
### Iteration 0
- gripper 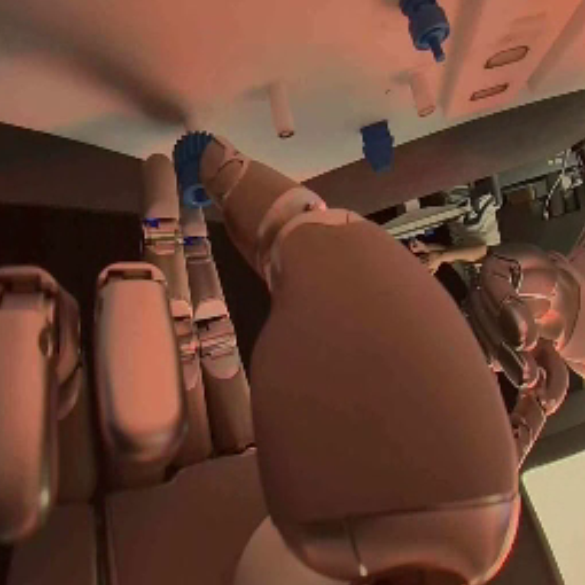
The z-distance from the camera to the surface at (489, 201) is 47.6 inches.

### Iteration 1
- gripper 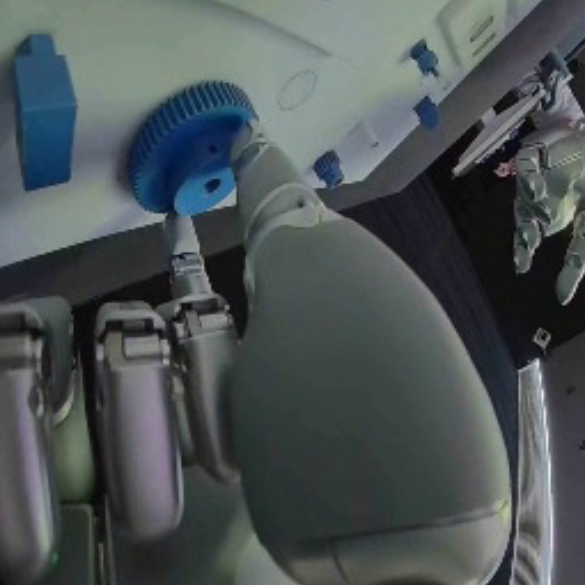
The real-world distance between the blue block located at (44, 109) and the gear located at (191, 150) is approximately 2.6 inches.

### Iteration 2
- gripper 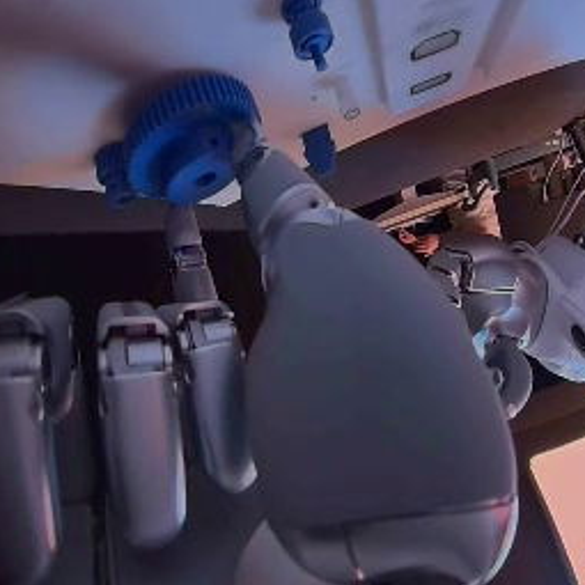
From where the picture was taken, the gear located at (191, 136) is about 4.4 inches away.

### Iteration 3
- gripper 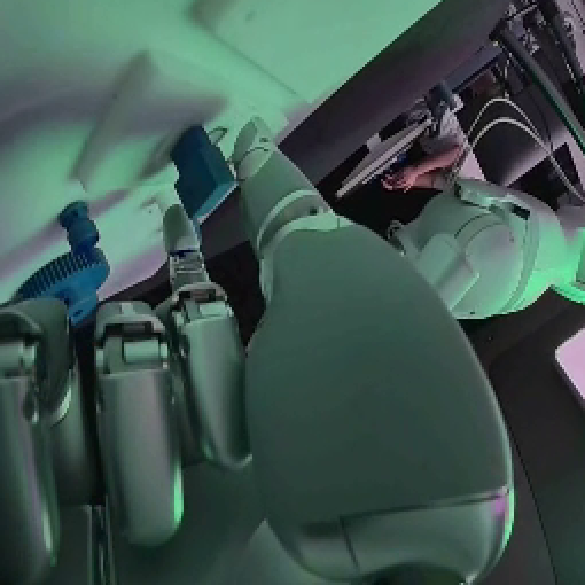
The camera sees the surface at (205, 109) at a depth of 4.3 inches.
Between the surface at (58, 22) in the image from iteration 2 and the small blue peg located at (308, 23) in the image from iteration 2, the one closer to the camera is the surface at (58, 22) in the image from iteration 2.
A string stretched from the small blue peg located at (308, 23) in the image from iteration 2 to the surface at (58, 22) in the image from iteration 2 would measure 2.9 inches.
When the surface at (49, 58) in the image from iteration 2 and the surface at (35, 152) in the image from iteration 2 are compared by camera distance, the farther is the surface at (35, 152) in the image from iteration 2.
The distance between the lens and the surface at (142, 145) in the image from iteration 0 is 5.3 inches.
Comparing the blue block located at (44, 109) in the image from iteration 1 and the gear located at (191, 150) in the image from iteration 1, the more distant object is the gear.
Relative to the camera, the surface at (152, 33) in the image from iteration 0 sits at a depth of 2.9 inches.
